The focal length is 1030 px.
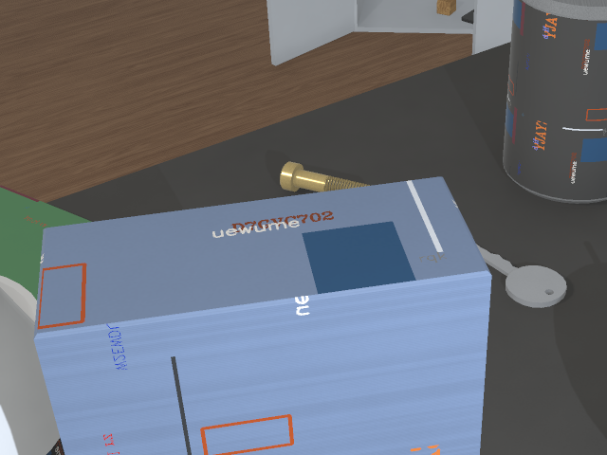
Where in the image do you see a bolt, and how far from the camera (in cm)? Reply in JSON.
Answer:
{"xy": [312, 180], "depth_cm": 55.3}

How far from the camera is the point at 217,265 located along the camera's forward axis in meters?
0.218

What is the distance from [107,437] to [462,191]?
36.5 cm

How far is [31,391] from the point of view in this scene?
271 mm

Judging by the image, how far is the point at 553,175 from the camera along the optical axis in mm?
531

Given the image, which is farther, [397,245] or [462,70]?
[462,70]

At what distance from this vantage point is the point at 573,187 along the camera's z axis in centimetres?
53.1

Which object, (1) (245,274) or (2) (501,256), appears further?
(2) (501,256)

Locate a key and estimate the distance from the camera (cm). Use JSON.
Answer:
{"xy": [528, 282], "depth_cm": 48.6}

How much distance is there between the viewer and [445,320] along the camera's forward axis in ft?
0.711

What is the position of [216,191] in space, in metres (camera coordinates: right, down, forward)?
(-0.048, -0.020, 0.569)

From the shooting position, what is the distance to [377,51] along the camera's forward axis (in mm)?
2389

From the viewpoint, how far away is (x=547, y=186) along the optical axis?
53.6 centimetres

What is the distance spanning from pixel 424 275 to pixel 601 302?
0.945 feet

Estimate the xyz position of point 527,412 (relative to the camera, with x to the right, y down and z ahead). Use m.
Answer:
(0.092, 0.076, 0.422)

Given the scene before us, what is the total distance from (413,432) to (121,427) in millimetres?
65

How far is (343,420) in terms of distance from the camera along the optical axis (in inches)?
9.02

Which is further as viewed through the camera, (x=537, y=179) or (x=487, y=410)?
(x=537, y=179)

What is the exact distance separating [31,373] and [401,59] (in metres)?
2.141
